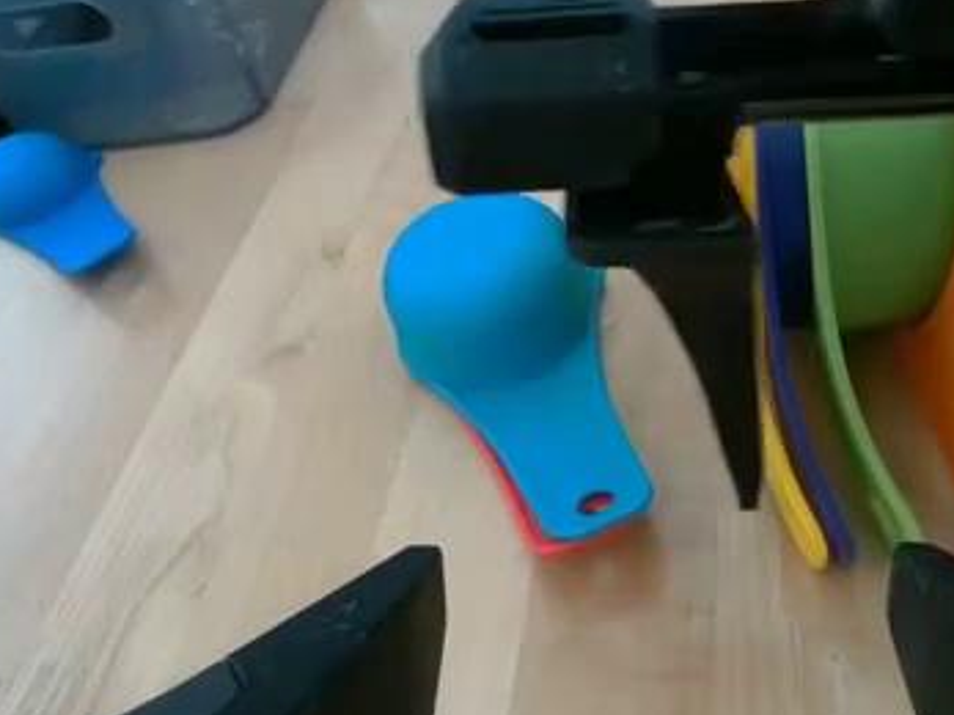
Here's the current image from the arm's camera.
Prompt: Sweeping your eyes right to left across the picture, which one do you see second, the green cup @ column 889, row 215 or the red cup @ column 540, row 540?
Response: the red cup

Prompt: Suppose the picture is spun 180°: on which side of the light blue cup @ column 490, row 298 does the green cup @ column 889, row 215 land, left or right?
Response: left

